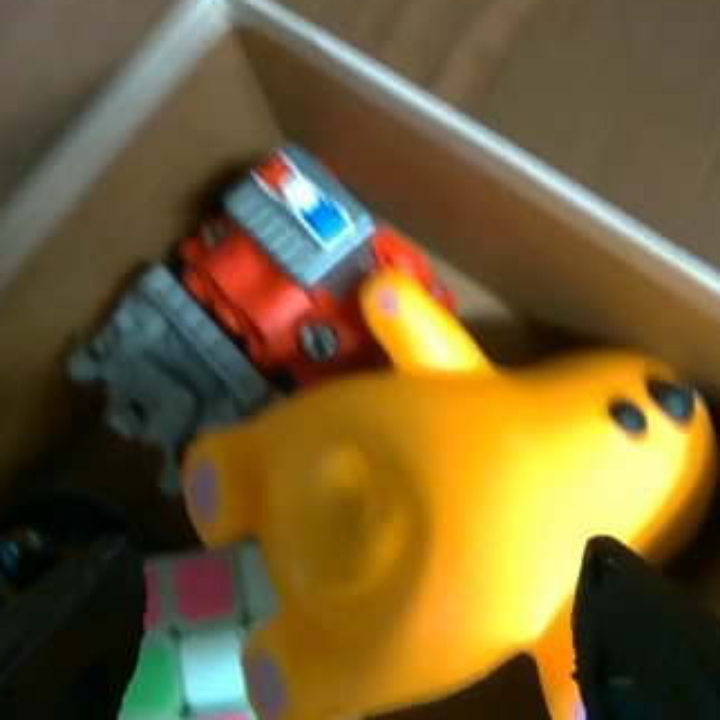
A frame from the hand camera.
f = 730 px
Given the gripper's current pointing direction, how far ahead of the fingertips is the yellow toy? Answer in cm. Format: JSON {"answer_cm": 4.1}
Need the left-right offset of the yellow toy wrt the fingertips. Answer in cm. Format: JSON Count right as positive. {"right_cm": 1.5}
